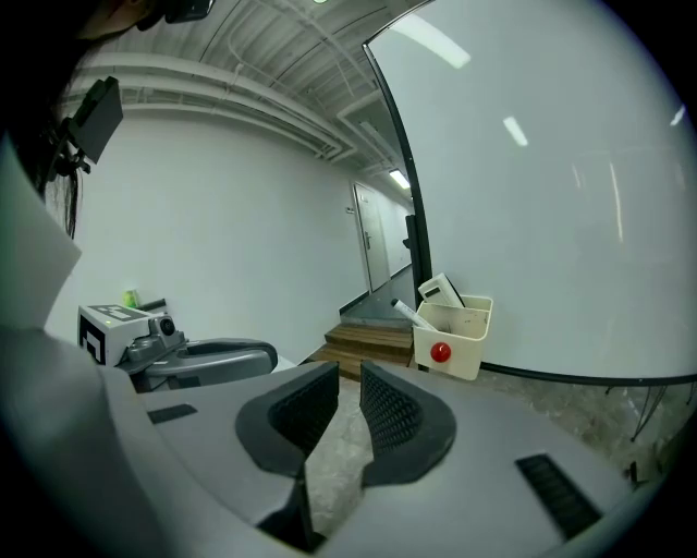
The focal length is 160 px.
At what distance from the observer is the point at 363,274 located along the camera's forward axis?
2745mm

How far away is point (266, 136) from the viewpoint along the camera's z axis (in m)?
1.354

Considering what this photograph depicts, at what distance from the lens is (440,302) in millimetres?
273

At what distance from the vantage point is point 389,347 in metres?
1.477

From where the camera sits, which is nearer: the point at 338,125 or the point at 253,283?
the point at 253,283

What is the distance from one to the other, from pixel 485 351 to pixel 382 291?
2.718m

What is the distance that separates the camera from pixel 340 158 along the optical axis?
2145mm

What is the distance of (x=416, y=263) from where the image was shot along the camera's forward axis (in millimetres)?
333

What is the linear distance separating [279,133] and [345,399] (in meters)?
2.835

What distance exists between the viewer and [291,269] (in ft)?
5.318

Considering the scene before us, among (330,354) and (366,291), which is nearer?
(330,354)

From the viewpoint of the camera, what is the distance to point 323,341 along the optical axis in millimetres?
1912

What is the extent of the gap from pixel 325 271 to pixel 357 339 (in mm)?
890

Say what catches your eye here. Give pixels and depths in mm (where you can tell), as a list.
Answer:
- cream holder (464, 334)
- white eraser (440, 291): 268 mm
- marker (407, 313): 261 mm
- whiteboard (546, 195)

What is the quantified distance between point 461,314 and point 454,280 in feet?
0.228

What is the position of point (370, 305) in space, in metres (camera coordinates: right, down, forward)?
(0.322, 0.397, 2.394)

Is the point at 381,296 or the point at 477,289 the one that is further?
the point at 381,296

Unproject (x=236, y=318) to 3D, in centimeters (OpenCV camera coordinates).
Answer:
(-89.8, 32.0, 115.3)
